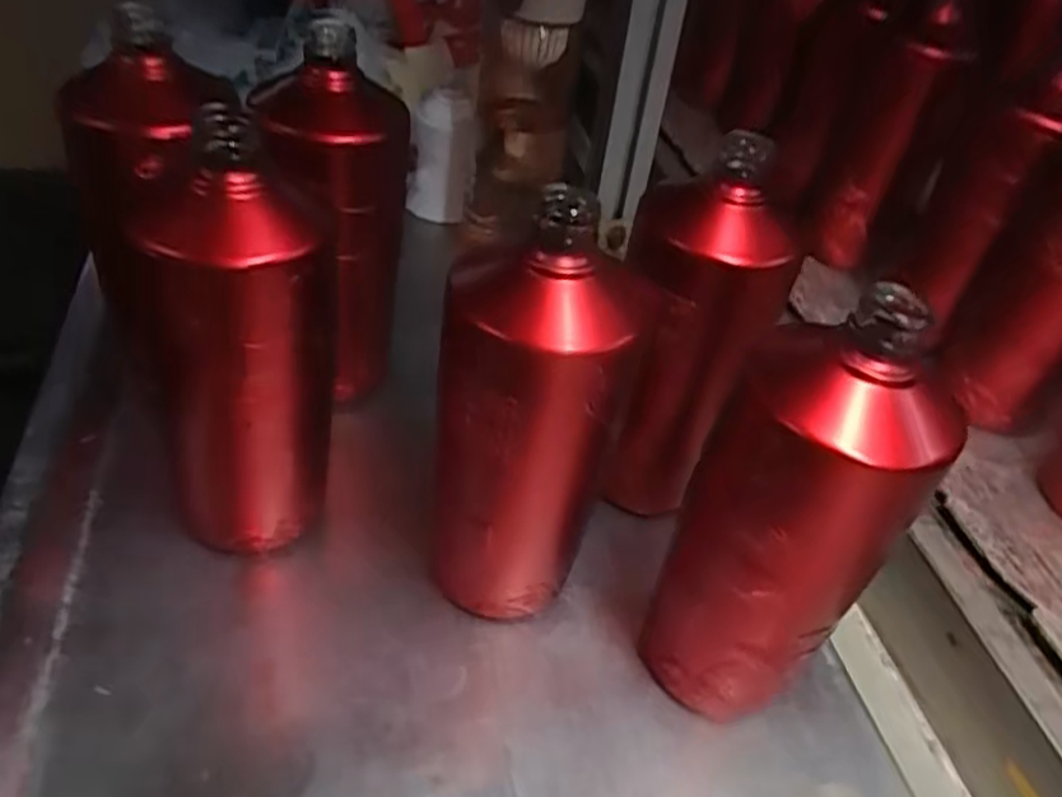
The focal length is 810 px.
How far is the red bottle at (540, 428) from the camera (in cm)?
36.7
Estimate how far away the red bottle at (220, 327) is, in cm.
36.9
